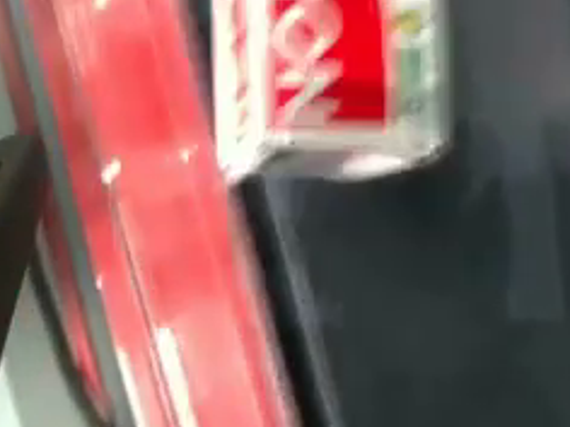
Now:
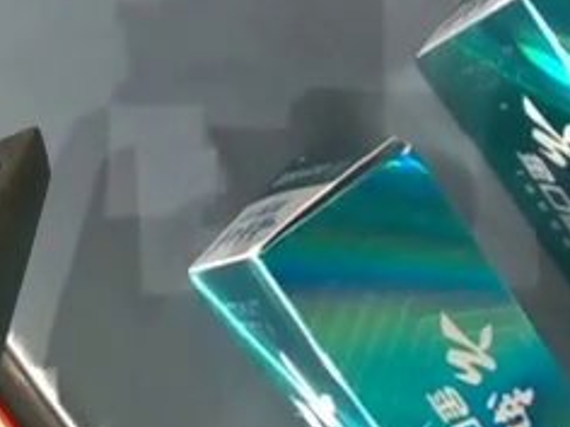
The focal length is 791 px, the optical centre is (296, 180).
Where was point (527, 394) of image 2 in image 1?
out of view
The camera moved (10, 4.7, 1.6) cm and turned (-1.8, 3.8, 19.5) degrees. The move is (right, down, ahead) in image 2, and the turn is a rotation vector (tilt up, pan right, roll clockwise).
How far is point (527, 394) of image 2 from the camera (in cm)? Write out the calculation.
Same point in image 1: out of view, so can't triangulate
Depth ≈ 15.7 cm
